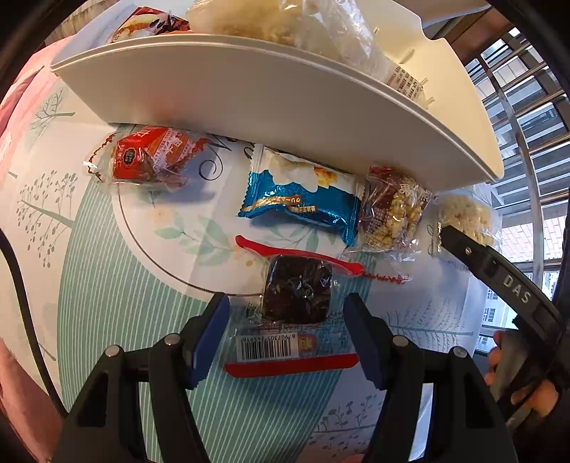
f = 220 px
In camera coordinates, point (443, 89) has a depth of 13.0 centimetres.
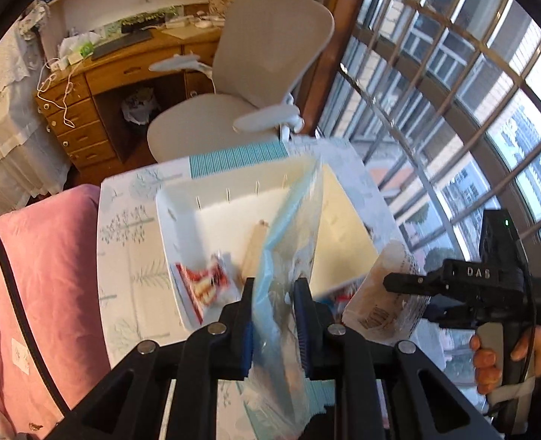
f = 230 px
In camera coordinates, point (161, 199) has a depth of 36.1 centimetres.
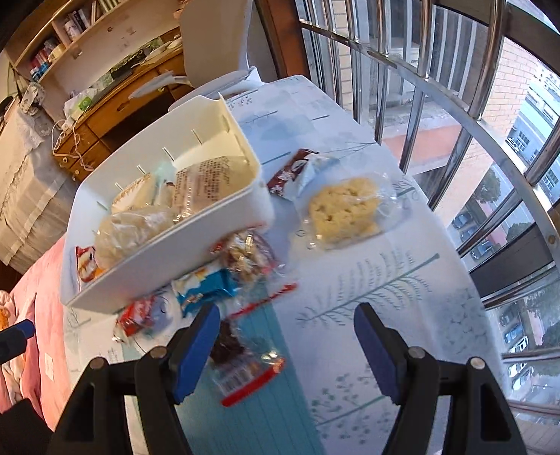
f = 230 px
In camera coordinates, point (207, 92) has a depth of 47.4 centimetres.
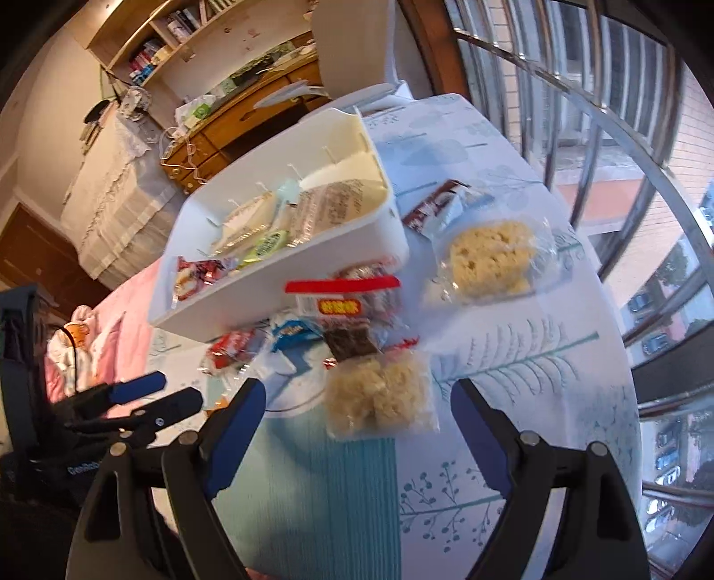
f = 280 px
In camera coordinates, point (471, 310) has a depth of 21.0 centimetres.
